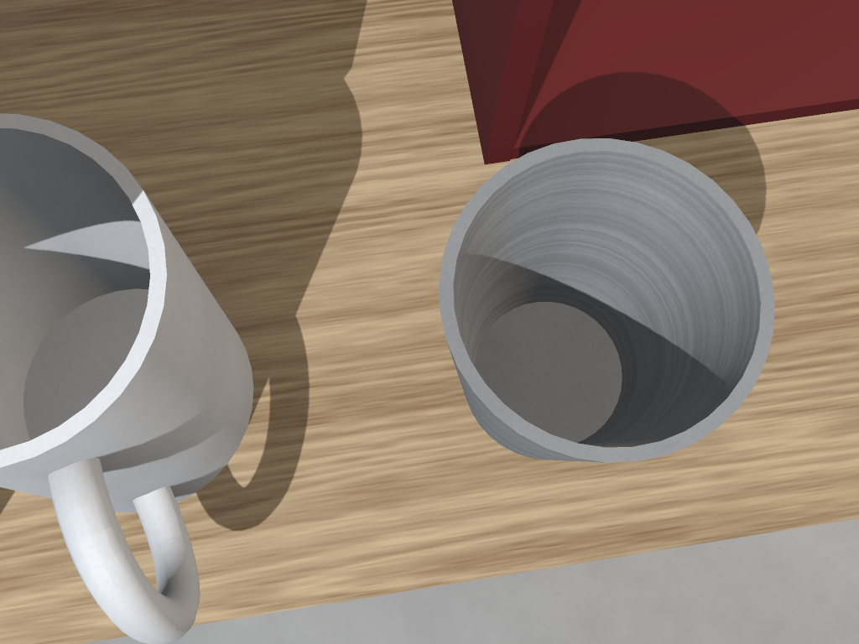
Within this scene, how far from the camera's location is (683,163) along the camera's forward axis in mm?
211

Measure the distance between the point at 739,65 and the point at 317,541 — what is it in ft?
0.639

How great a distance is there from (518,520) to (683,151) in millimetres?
127

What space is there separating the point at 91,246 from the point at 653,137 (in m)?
0.172

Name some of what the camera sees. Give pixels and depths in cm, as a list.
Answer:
- cup [604,303]: 27.6 cm

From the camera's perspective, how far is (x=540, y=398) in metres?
0.281

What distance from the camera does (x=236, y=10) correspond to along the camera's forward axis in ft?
1.030

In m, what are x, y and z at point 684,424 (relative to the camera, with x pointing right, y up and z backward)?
(0.053, -0.022, -0.203)

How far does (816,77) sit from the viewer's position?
0.305 meters

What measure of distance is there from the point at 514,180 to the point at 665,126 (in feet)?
0.354

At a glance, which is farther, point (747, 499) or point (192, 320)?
point (747, 499)

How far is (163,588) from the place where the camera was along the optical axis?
227mm

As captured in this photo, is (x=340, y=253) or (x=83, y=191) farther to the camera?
(x=340, y=253)

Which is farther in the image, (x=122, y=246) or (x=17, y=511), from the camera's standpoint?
(x=17, y=511)

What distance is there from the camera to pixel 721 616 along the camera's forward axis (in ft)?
2.996

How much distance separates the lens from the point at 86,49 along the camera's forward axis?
0.309 metres

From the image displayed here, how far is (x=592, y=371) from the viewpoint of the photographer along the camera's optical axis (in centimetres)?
28.3

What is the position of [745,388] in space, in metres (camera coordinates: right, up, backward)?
(0.065, -0.014, -0.198)
